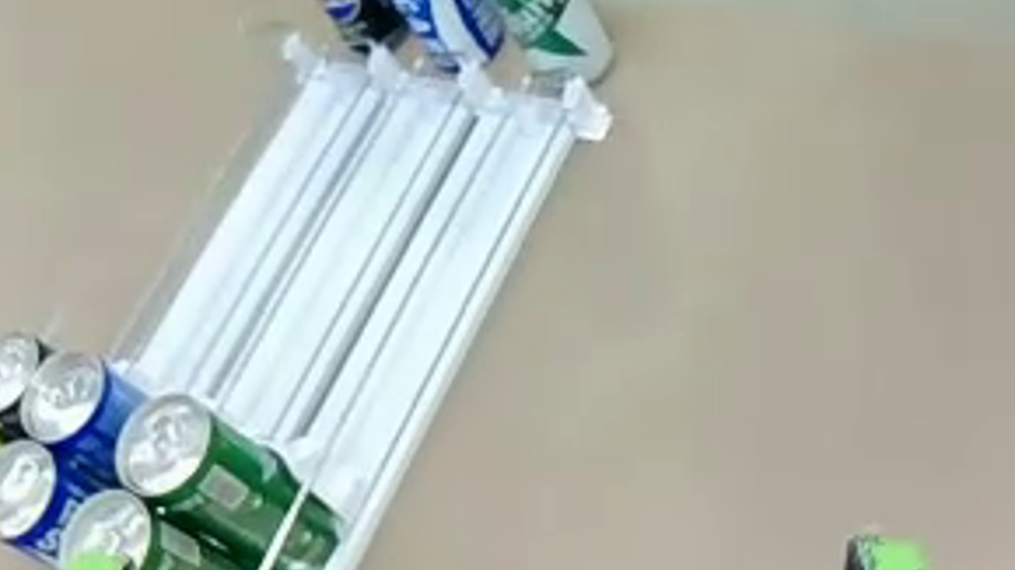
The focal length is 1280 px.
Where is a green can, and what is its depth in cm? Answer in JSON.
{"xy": [208, 477], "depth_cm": 55.3}
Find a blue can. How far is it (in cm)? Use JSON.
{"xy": [82, 403], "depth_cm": 59.1}
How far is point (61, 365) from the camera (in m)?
0.61
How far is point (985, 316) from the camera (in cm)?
59.8
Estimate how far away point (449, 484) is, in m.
0.66
